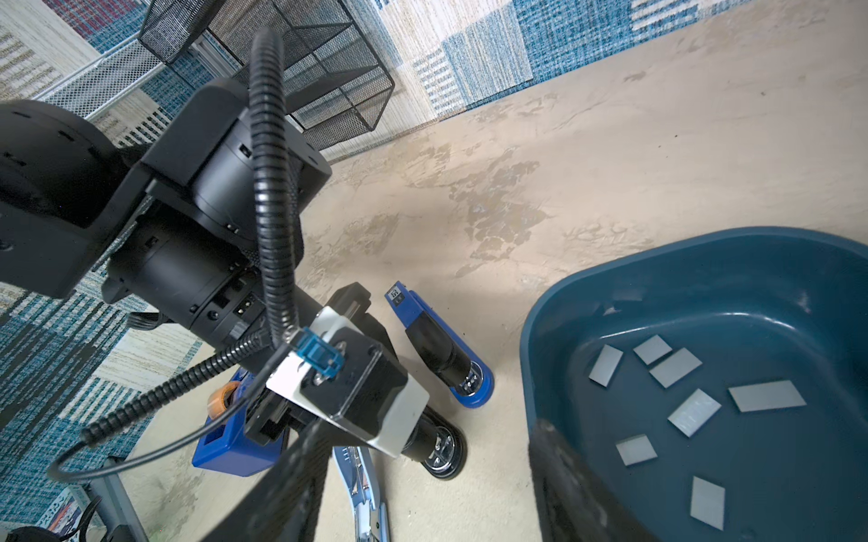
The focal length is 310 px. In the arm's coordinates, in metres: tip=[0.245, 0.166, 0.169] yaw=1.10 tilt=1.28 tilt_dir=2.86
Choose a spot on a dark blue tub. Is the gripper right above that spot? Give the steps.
Dark blue tub: pixel (530, 338)
Spot straight below the gripper: (555, 509)
Error right in the picture: about 0.023 m, after correcting for the viewing angle (in raw pixels, the point is left of the landing spot)
Error up in the picture: about 0.074 m
Picture right, in the arm's axes = (cos(yaw), sin(yaw)) = (cos(1.10), sin(1.10)) = (0.454, 0.891)
Picture up, in the arm's axes = (-sin(yaw), cos(yaw)) = (-0.891, 0.454)
Move = error right * picture right + error up * picture up = 0.023 * (0.454, 0.891) + 0.074 * (-0.891, 0.454) = (-0.055, 0.054) m
Goal = tip + move = (0.245, 0.166) + (-0.055, 0.054) = (0.190, 0.220) m
Length of the move = sqrt((-0.055)^2 + 0.054^2) = 0.077 m
Lined up (within 0.02 m)? 0.077 >= 0.02, so no
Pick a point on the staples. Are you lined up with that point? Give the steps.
Staples: pixel (695, 412)
Spot straight below the gripper: (555, 509)
Error right in the picture: about 0.093 m
Error up in the picture: about 0.035 m
Picture right, in the arm's axes = (cos(yaw), sin(yaw)) = (cos(1.10), sin(1.10)) = (0.454, 0.891)
Picture up, in the arm's axes = (-sin(yaw), cos(yaw)) = (-0.891, 0.454)
Move = error right * picture right + error up * picture up = 0.093 * (0.454, 0.891) + 0.035 * (-0.891, 0.454) = (0.011, 0.099) m
Goal = tip + move = (0.245, 0.166) + (0.011, 0.099) = (0.256, 0.265) m
Length of the move = sqrt(0.011^2 + 0.099^2) = 0.100 m
Lined up (within 0.02 m)? 0.100 >= 0.02, so no
